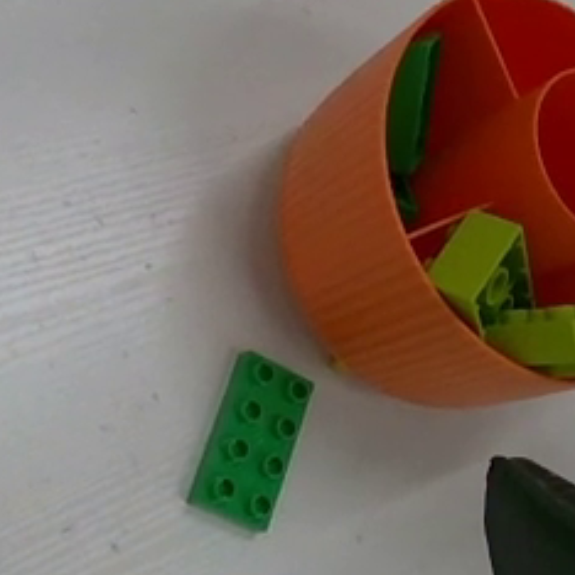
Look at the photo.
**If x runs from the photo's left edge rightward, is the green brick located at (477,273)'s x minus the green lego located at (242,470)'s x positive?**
yes

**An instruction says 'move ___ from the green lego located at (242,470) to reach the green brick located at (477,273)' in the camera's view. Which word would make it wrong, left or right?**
left

